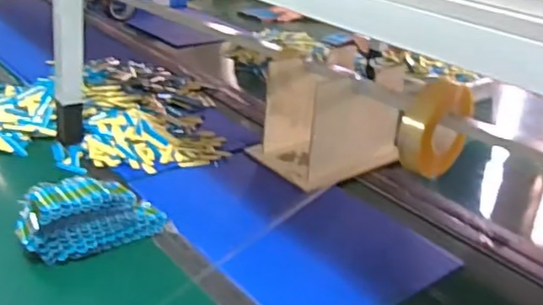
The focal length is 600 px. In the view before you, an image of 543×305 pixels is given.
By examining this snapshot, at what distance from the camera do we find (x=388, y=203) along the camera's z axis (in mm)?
1148

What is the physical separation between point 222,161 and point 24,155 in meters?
0.388

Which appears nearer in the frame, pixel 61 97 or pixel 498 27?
pixel 498 27

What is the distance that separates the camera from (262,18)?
234.3 centimetres

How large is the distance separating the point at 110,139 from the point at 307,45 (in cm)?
92.6

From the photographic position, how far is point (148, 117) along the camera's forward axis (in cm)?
128.9

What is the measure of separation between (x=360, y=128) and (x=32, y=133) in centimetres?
66.6

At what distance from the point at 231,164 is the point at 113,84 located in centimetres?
38.0

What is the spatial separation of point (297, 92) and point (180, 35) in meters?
0.729

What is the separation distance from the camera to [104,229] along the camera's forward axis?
912mm

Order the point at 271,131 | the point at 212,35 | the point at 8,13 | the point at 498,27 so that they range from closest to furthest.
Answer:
the point at 498,27 < the point at 271,131 < the point at 212,35 < the point at 8,13

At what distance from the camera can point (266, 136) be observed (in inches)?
49.21

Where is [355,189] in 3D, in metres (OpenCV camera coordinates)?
(0.163, 0.069, 1.182)

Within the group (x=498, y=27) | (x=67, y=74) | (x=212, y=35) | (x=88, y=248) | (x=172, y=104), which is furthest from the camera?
(x=212, y=35)

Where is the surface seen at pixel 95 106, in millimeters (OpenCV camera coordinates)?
(-389, -103, 1300)

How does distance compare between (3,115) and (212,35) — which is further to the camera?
(212,35)

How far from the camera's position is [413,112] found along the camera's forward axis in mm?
1015

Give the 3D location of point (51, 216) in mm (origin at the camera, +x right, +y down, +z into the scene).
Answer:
(-314, 89, 854)

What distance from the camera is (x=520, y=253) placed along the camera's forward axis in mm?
1048

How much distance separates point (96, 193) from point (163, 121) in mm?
421

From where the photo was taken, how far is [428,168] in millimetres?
1037

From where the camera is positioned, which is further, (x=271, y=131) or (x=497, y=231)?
(x=271, y=131)

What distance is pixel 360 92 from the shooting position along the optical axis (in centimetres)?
114.3
